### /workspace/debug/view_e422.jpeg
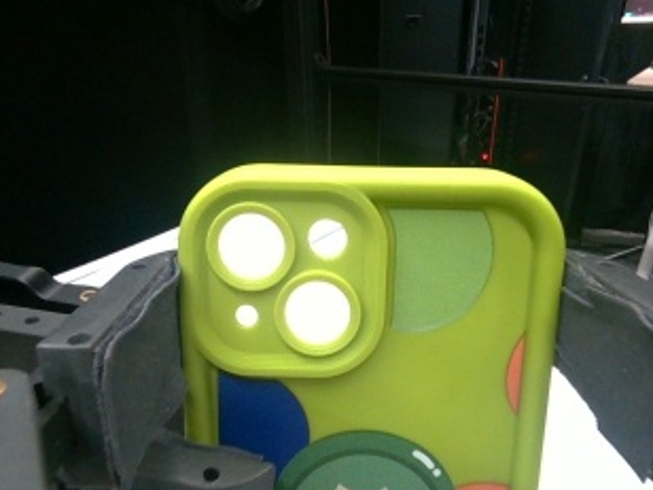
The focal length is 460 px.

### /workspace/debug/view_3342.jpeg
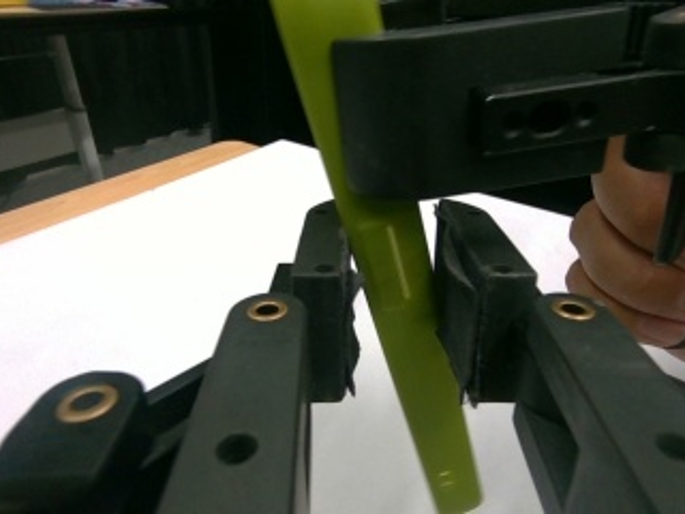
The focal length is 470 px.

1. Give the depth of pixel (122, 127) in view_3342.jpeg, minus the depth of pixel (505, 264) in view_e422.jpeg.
2.125m.
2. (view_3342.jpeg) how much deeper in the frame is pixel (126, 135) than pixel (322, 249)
2.155m.
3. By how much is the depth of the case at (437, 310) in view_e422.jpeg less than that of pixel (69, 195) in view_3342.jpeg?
0.413m.
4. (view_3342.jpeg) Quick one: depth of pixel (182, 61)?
2.293m.
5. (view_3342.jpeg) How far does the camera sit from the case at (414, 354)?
0.105m.
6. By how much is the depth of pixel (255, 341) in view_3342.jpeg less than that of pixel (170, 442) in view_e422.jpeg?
0.020m.
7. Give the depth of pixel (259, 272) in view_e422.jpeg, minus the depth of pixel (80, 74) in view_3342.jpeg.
-1.899m.
